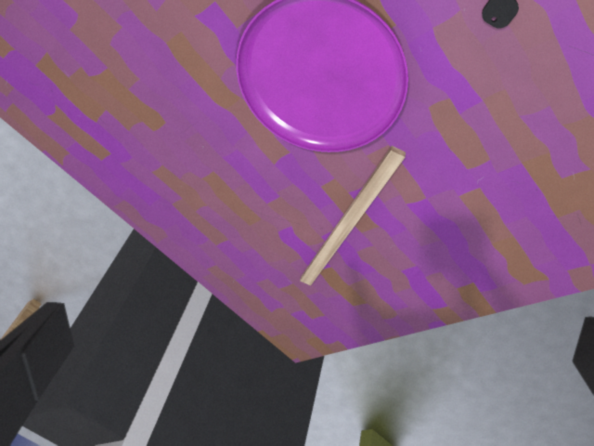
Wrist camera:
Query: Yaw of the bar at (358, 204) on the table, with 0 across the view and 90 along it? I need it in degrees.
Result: 68
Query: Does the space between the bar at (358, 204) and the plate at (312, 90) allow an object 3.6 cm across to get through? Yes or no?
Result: no
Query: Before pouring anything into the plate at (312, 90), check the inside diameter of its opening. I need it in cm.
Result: 14.6
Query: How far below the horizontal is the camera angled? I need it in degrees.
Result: 44
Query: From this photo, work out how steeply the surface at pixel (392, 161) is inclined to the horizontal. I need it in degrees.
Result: 1
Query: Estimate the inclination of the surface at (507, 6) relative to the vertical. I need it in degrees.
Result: 90
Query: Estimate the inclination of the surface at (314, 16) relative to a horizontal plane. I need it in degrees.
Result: 0
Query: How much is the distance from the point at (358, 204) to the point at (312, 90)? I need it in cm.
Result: 13.5
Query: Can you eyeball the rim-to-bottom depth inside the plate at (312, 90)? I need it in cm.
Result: 1.0
